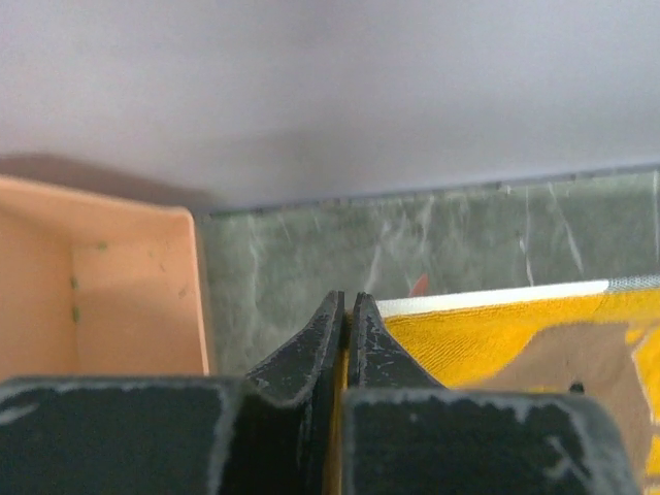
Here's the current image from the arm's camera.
**Check whether the spot at pixel (495, 44) lies at a greater depth than the spot at pixel (350, 169).**
No

**Please tell me the depth of the spot at pixel (258, 351) as seen from the camera. Reply in plain English.**
Estimated at 23.3 cm.

**Is the distance from the camera to the spot at pixel (84, 245) smaller than the distance from the camera to the spot at pixel (376, 119)?**
No

**Please verify whether the lens is less than 50 cm from the spot at pixel (78, 373).**
Yes

**How far is the spot at pixel (111, 241) from where the picture was taken? Reply in plain English.**
About 22.7 cm.

**Could you tell me how far apart the spot at pixel (495, 44) and the spot at pixel (78, 373) really are? Reply in plain English.**
Close to 22.6 cm.

